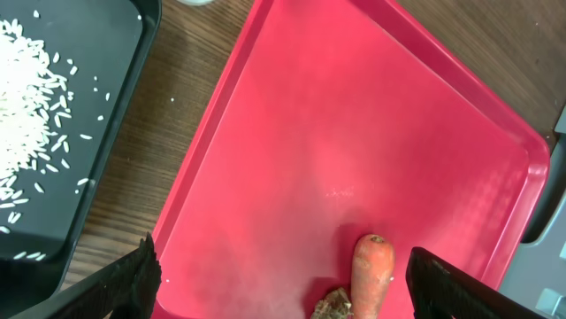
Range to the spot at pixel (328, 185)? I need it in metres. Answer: Roughly 0.243 m from the viewpoint.
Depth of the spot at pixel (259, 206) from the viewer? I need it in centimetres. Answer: It's roughly 22.2 cm from the lens.
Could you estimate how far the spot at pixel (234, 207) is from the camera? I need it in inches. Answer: It's roughly 8.4 in from the lens.
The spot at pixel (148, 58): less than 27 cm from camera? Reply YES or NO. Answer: YES.
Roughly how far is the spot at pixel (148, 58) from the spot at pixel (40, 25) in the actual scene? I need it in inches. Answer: roughly 2.1 in
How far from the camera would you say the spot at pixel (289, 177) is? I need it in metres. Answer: Close to 0.227 m.
